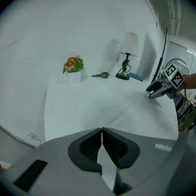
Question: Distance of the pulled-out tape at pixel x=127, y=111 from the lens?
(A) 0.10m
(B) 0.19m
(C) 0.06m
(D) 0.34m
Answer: (B) 0.19m

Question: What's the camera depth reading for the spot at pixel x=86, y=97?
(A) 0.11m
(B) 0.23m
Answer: (B) 0.23m

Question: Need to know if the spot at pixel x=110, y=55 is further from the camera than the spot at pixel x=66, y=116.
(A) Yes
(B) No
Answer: (A) Yes

